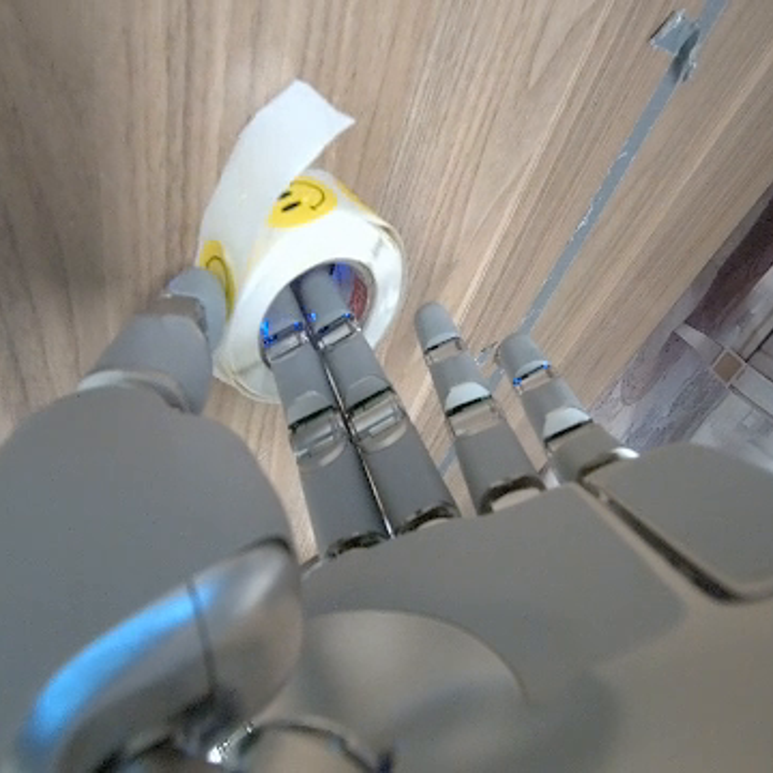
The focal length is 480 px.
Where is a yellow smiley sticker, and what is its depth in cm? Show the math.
Position in the image: (308, 200)
Opposite edges: (275, 201), (336, 201)
Apparent size = 336 - 275 = 61 px
Actual size ≈ 1.7 cm
Distance from the camera = focal length * actual size / apparent size = 480 * 1.7 / 61 = 13.4 cm
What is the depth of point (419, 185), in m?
0.18
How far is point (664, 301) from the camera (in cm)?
44.7
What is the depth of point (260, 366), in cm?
15.2
